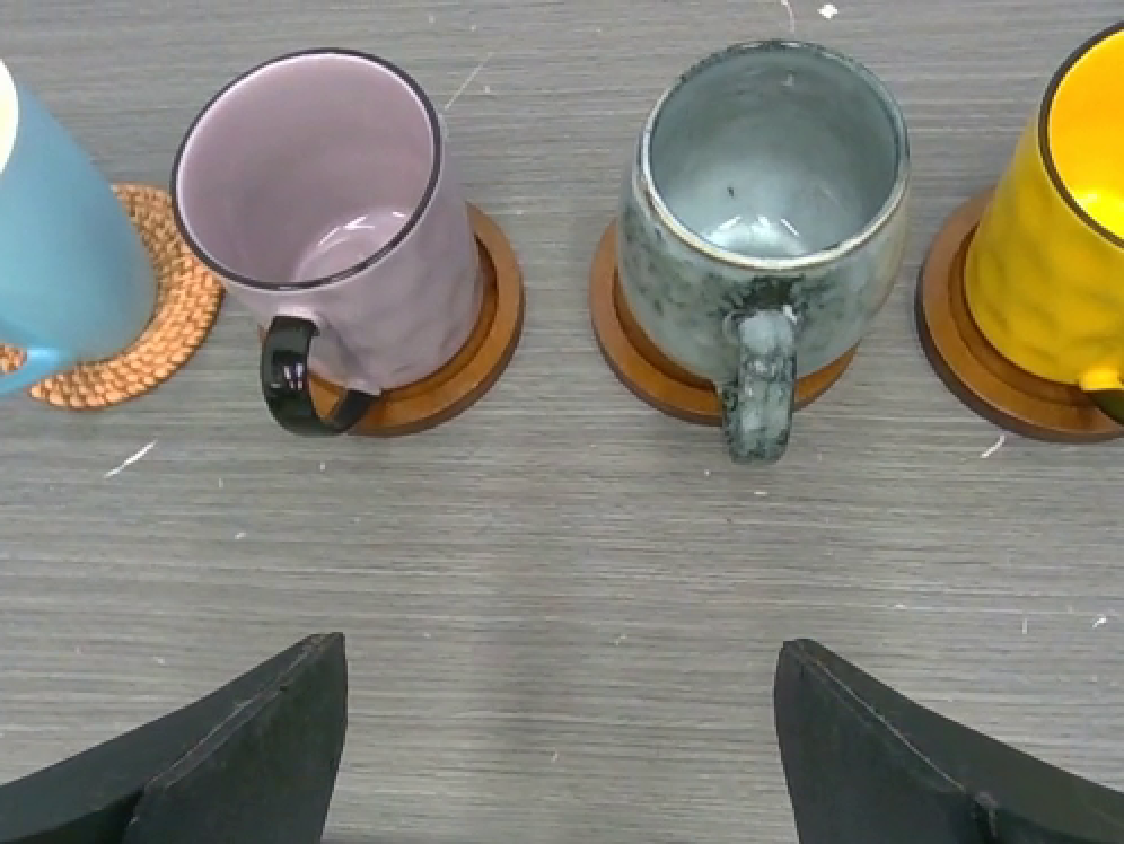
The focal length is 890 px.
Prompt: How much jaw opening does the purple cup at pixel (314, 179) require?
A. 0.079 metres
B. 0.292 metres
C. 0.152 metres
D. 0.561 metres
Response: A

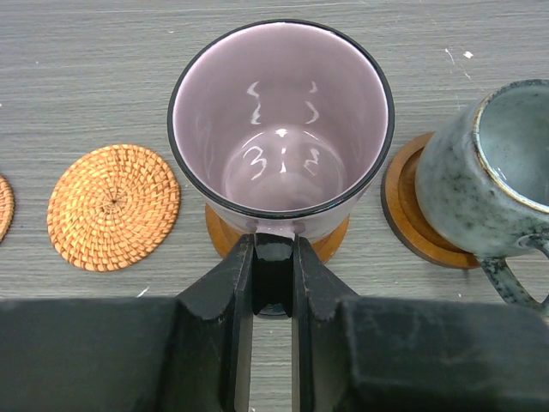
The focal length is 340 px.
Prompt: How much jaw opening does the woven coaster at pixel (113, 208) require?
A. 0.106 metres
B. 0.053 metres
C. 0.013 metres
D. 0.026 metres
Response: A

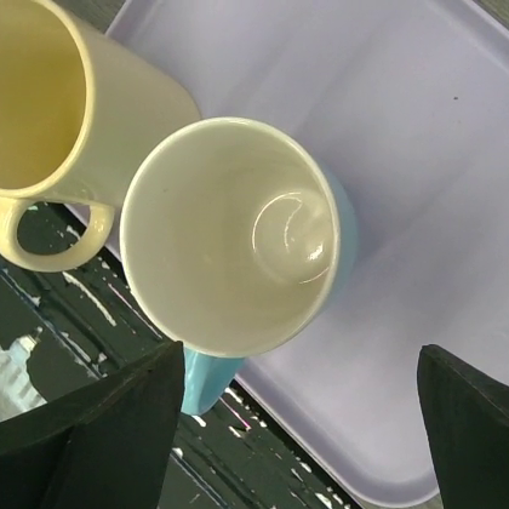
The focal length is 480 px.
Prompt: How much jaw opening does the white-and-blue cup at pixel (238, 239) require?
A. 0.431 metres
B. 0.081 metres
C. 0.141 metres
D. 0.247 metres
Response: B

